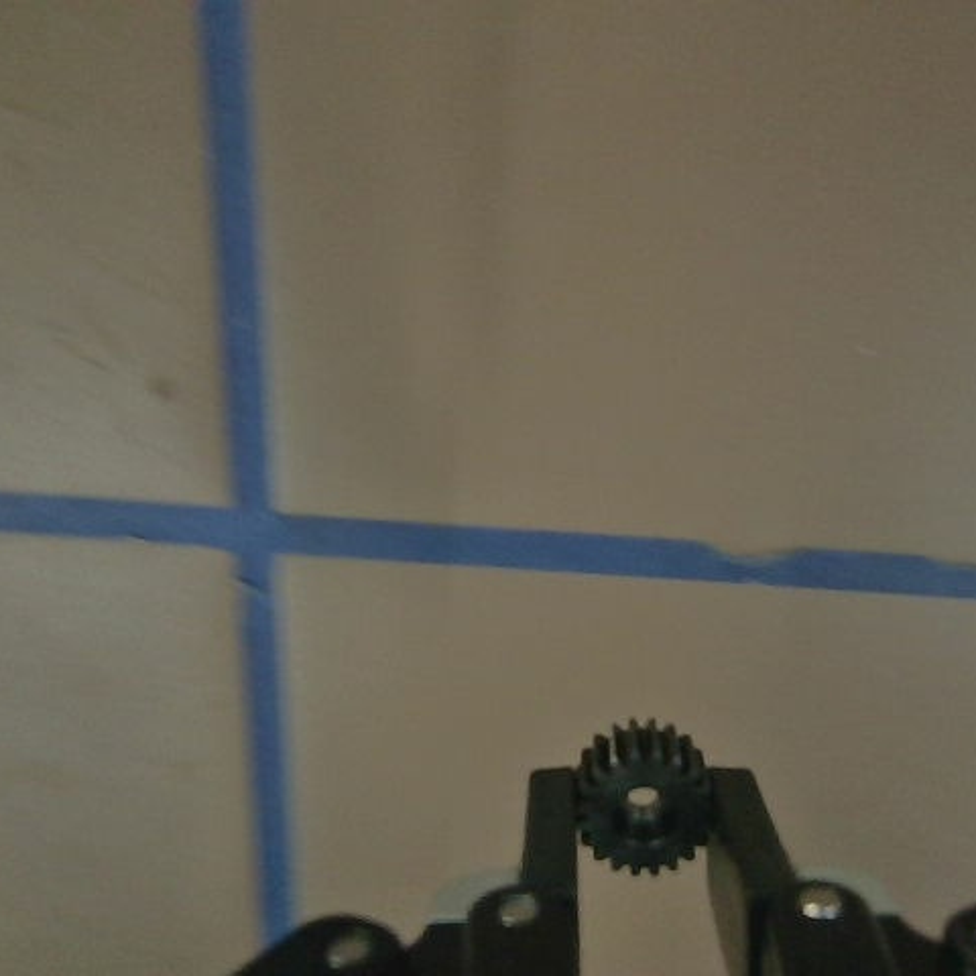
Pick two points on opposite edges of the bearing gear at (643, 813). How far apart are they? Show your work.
True span: about 2.1 cm
Opposite edges: (643, 724), (643, 869)
Span in the image = 869 - 724 = 145 px
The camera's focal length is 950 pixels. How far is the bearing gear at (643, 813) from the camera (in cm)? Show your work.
Distance from the camera = focal length * true span / span in the image = 950 * 2.1 / 145 = 13.8 cm
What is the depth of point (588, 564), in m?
0.222
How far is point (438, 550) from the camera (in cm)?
22.2
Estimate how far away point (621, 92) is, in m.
0.194
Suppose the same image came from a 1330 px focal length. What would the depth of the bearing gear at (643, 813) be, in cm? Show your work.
Distance from the camera = focal length * true span / span in the image = 1330 * 2.1 / 145 = 19.3 cm
